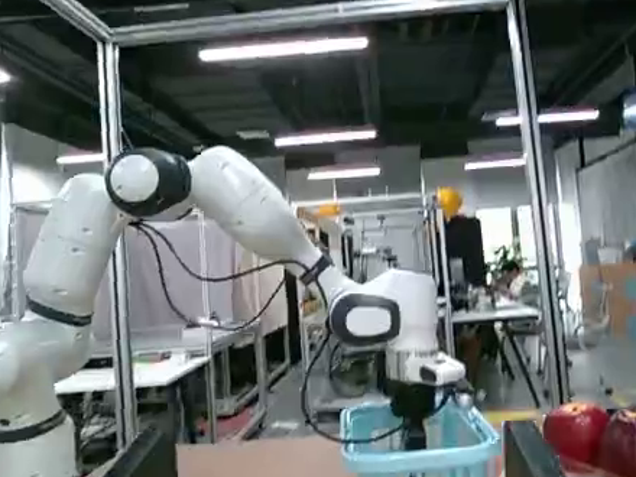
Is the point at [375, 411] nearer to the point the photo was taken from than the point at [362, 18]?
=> yes
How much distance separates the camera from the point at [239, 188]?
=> Relative to the camera, the point at [239, 188] sits at a depth of 33.6 inches.
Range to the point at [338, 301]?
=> The point at [338, 301] has a depth from the camera of 33.7 inches.
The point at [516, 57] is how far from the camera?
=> Along the camera's viewing axis, the point at [516, 57] is 55.4 inches out.
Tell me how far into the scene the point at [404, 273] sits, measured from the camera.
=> The distance between the lens and the point at [404, 273] is 36.5 inches.
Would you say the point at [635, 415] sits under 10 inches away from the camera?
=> no
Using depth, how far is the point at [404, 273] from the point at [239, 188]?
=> The distance of the point at [404, 273] from the point at [239, 188] is about 11.9 inches.
